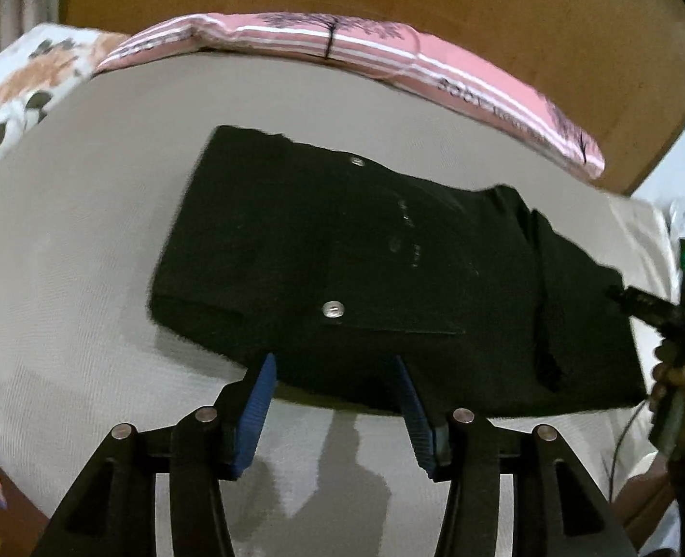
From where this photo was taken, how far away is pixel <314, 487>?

12.8 cm.

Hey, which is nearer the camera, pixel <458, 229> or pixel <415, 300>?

Pixel <415, 300>.

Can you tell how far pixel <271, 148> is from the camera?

17.5 cm.

